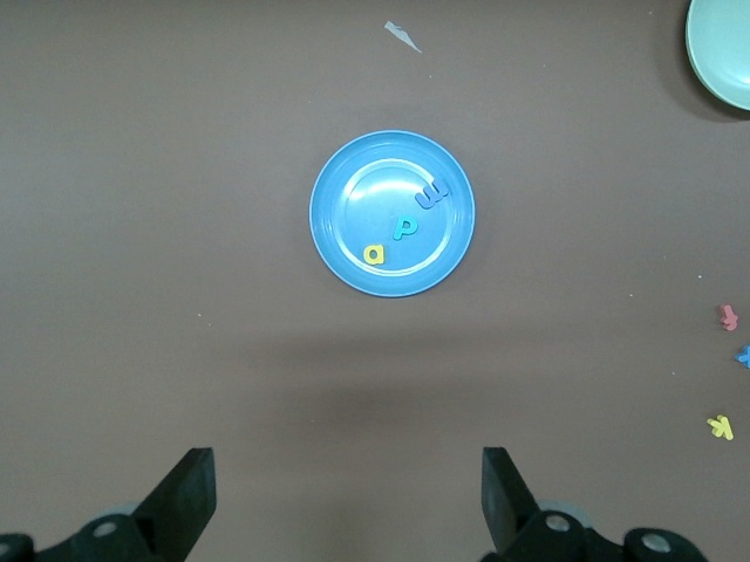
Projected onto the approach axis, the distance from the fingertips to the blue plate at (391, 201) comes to 16 inches.
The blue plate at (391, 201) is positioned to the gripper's right.
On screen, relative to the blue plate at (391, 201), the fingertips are lower.
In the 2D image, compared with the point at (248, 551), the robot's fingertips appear higher.
